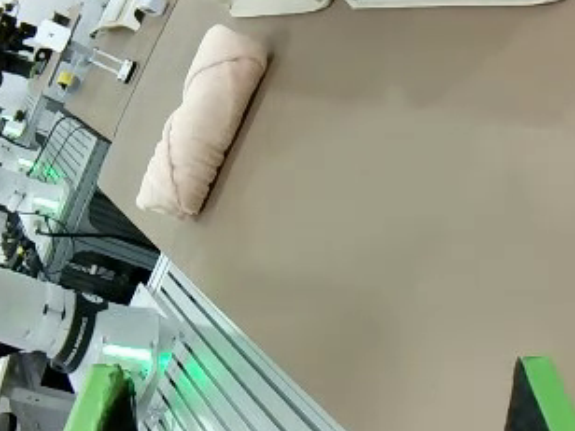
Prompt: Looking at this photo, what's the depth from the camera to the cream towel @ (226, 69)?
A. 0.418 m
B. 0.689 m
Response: B.

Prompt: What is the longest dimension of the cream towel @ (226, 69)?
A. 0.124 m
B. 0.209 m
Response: B.

